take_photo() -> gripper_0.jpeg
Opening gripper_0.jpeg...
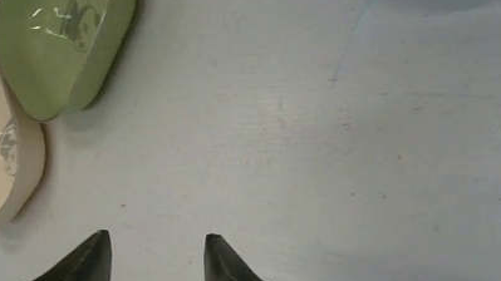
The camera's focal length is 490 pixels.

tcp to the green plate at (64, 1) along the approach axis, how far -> 27.4 centimetres
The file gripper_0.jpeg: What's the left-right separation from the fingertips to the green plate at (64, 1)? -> 8.4 centimetres to the left
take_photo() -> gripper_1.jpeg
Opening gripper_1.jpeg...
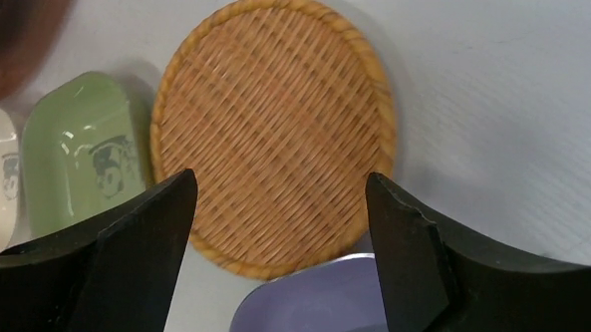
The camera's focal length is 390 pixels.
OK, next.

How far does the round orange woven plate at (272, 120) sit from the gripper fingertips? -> 10.2 centimetres
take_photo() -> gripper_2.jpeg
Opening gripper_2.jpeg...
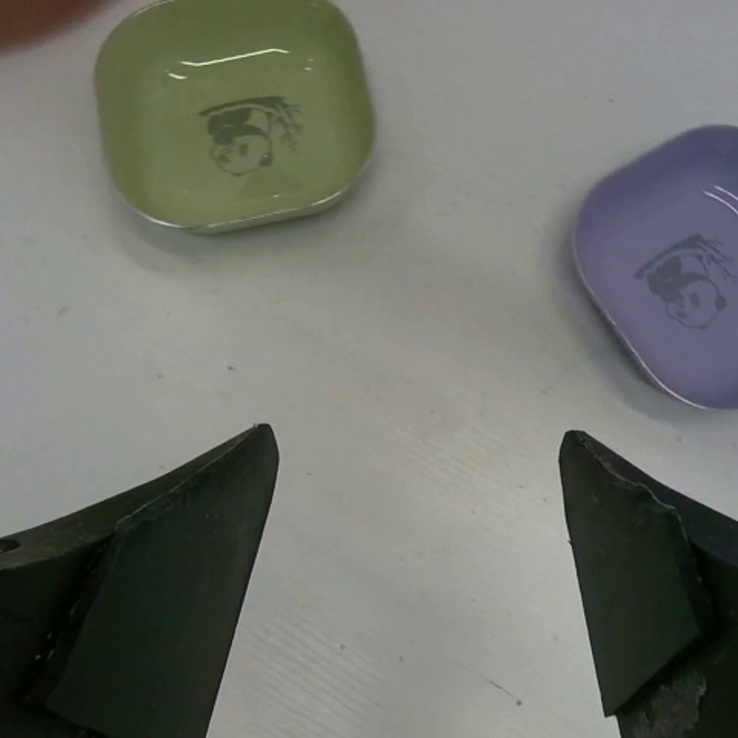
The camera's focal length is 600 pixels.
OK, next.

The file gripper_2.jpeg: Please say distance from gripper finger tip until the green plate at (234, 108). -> 29.6 centimetres
